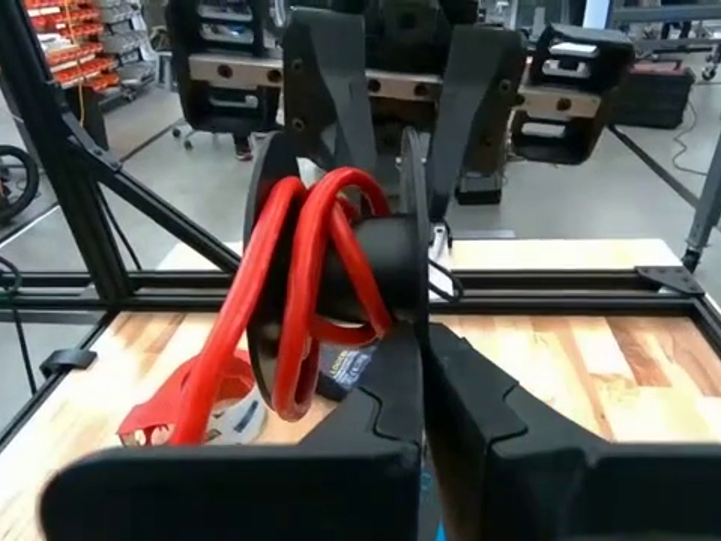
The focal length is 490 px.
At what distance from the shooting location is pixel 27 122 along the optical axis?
1.732 ft

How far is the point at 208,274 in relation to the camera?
2.271ft

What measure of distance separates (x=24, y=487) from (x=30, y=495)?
12 mm

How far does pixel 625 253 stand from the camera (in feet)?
2.273

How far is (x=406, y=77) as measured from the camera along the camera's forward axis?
0.200 meters

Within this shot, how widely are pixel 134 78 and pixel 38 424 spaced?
4800mm

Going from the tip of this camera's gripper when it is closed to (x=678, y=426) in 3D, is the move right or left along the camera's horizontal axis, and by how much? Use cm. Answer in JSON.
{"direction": "right", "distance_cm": 28.3}

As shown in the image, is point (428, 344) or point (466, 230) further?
point (466, 230)

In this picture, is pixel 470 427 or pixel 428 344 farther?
pixel 428 344

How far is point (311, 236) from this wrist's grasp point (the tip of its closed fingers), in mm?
35

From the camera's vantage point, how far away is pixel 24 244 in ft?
8.320

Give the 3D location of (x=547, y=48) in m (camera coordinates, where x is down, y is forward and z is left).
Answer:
(-0.092, 0.199, -0.078)

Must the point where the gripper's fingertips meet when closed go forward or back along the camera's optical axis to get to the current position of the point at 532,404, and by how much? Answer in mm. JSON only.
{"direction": "back", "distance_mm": 42}

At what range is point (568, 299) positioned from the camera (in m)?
0.594

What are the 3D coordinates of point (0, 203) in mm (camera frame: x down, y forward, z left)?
(-374, 2724, 2009)

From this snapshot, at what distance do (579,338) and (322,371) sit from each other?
0.296m

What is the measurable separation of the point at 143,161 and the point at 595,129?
3.792 m

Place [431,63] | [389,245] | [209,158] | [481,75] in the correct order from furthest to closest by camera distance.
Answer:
[209,158] > [431,63] > [481,75] > [389,245]

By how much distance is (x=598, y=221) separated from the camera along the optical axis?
2.373 m

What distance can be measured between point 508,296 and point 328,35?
0.494 m

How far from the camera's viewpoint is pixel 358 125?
16.5 centimetres

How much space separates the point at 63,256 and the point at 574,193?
2.695 meters

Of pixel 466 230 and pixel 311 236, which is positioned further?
pixel 466 230

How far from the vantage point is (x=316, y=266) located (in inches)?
4.40

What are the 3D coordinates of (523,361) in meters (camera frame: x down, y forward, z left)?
(0.100, 0.532, -0.180)

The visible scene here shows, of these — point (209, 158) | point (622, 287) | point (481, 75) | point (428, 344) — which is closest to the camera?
point (428, 344)

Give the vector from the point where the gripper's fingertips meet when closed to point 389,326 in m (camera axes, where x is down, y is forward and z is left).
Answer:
(-0.004, 0.009, 0.005)
